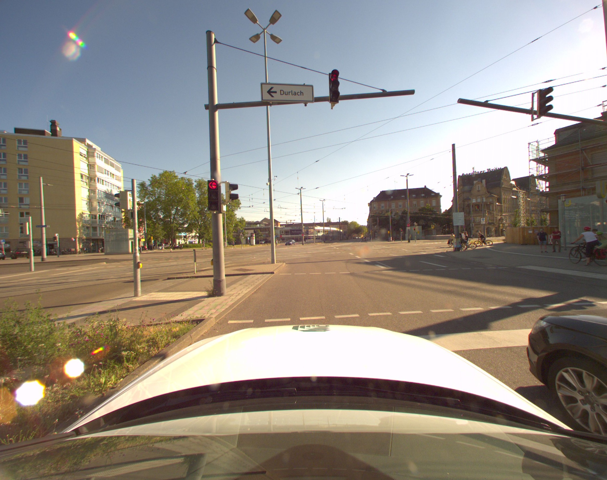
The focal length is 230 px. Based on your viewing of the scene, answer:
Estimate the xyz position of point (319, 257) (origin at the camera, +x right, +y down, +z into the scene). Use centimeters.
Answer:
(92, 153, 1848)

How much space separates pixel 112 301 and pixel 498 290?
10980 mm

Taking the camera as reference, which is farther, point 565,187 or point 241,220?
point 241,220

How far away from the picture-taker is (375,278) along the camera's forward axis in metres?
8.85

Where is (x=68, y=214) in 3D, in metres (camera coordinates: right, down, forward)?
(-47.31, -4.73, 44.80)

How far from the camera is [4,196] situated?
4201 cm

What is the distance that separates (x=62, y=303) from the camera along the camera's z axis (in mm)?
6336

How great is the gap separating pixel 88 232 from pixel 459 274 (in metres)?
67.1

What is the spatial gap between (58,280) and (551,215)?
143ft

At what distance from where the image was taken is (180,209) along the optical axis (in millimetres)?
56039

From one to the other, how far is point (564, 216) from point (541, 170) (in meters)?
10.1

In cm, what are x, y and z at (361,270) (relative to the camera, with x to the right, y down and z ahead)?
(270, 156, 1133)

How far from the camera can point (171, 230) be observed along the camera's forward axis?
204 ft

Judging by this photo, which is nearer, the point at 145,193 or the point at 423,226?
the point at 145,193

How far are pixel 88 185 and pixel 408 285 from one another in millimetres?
67613

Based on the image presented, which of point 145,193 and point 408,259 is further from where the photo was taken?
point 145,193

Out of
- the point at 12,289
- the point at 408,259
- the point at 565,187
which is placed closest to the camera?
the point at 12,289

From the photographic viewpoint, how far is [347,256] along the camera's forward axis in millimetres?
19397

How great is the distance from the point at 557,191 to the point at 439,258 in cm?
2156

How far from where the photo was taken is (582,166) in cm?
2374

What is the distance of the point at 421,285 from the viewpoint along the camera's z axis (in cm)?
734

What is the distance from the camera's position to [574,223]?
19237 mm

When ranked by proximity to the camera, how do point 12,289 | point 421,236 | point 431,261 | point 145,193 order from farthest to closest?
point 421,236
point 145,193
point 431,261
point 12,289
